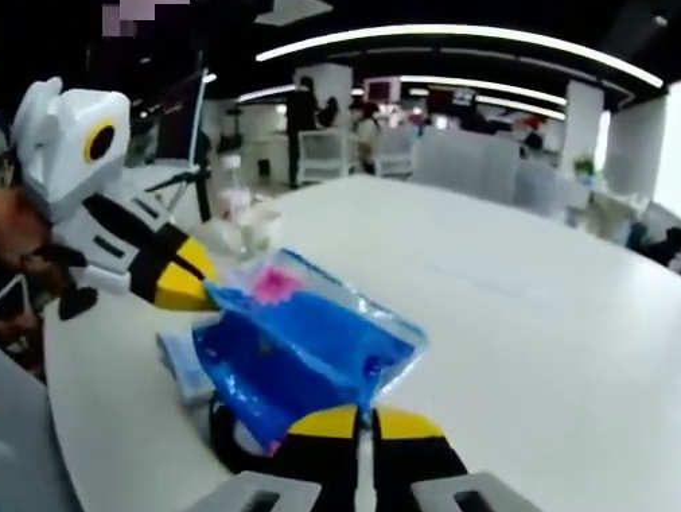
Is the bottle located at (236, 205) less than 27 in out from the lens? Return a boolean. True
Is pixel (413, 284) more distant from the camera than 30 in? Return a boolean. False
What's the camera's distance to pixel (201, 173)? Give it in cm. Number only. 63.1
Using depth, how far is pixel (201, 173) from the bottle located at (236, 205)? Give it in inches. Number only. 10.1
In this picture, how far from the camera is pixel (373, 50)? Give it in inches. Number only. 171.6
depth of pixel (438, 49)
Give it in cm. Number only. 387.7
